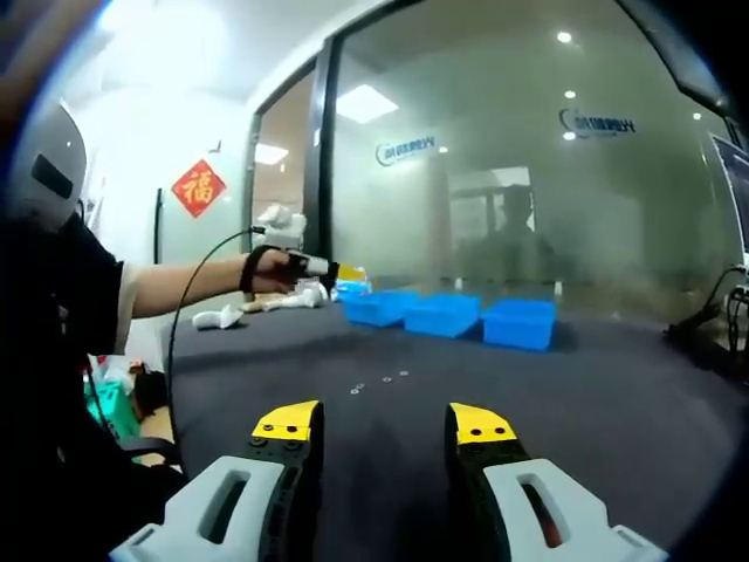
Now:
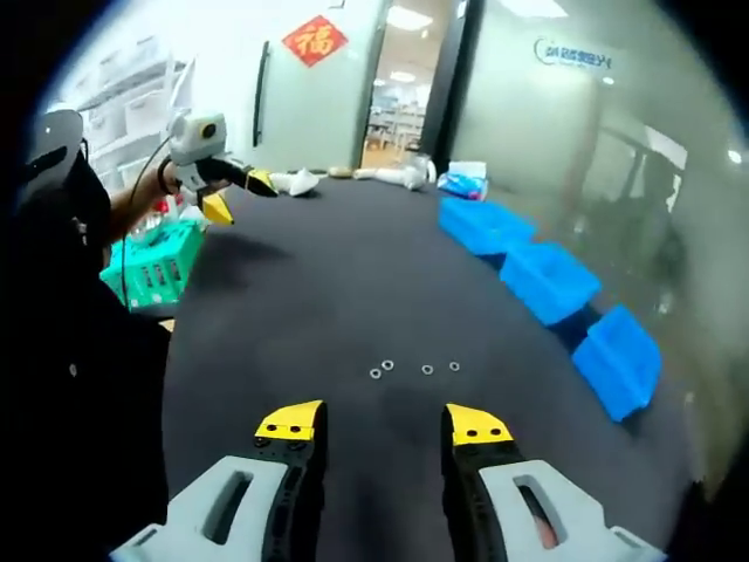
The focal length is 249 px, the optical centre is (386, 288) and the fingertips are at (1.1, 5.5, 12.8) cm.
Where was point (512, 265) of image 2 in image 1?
[411, 315]
